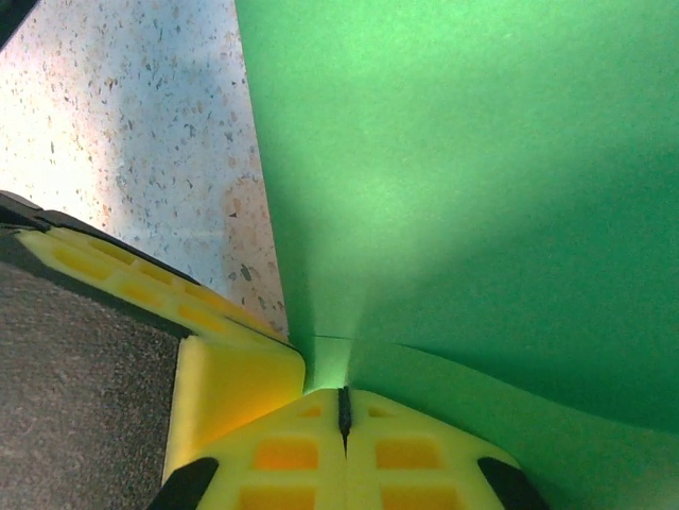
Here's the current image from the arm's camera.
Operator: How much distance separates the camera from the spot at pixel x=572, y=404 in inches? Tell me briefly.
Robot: Roughly 2.6 in from the viewpoint.
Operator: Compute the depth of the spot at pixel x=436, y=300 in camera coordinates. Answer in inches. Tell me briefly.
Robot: The spot at pixel x=436, y=300 sits about 3.1 in away.
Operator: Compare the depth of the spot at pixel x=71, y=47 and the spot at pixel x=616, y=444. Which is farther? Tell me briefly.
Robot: Looks like the spot at pixel x=71, y=47.
